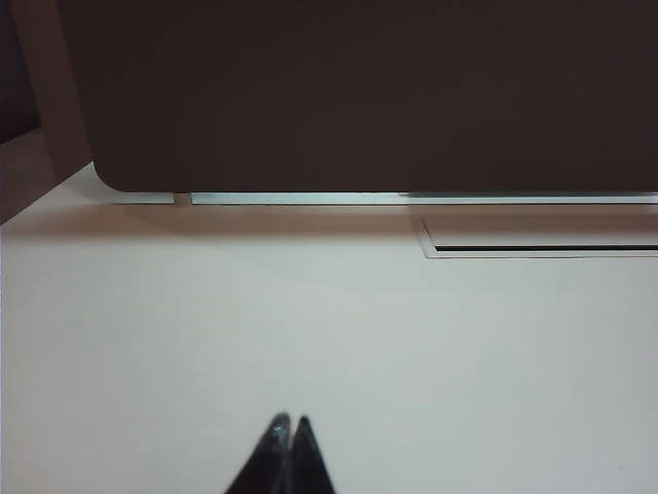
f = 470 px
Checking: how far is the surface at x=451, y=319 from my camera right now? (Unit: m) About 0.409 m
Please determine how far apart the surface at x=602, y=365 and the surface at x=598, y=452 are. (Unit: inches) About 3.5 in
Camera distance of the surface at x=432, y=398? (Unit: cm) About 32.5 cm
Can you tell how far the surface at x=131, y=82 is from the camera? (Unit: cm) About 54.3 cm
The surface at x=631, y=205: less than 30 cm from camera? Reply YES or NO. NO
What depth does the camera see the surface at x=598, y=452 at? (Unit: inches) About 11.3 in
